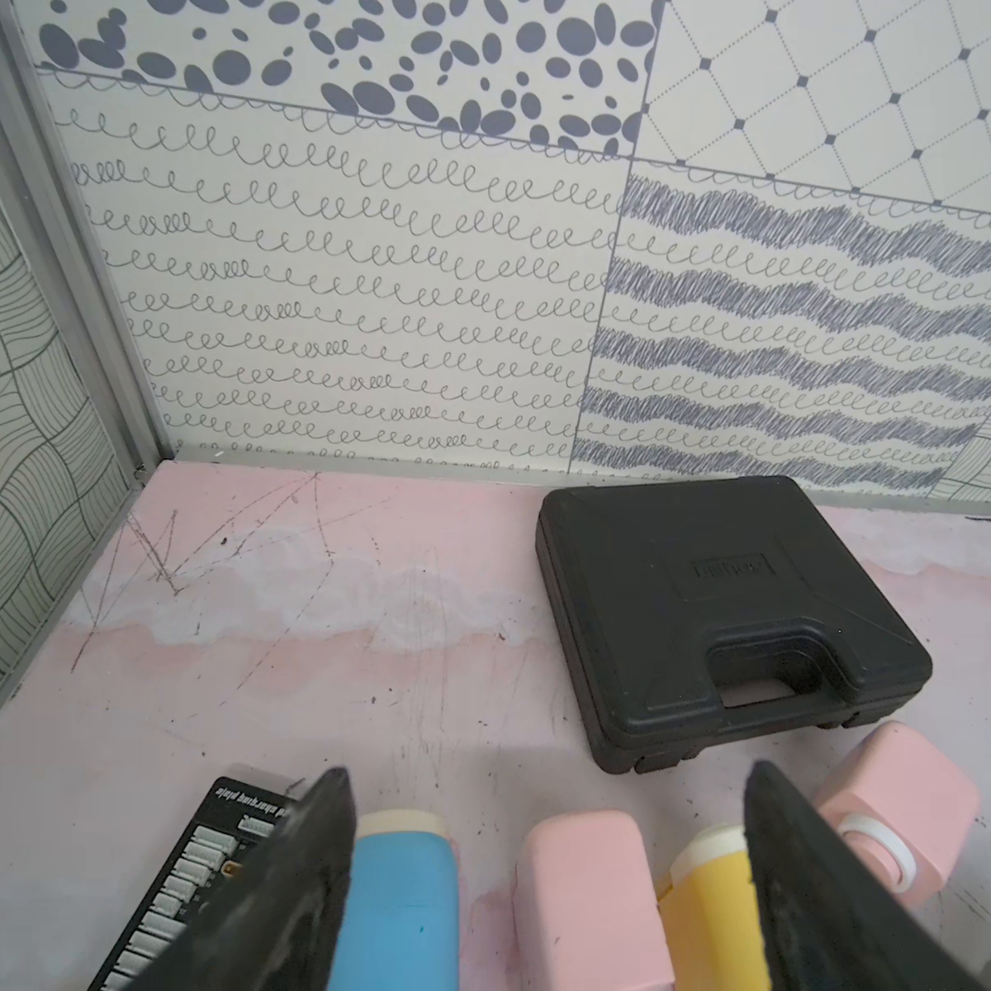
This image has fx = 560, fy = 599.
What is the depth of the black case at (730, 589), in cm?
40.1
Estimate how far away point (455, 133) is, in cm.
38.2
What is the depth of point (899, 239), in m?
0.44
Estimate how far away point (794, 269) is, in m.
0.45
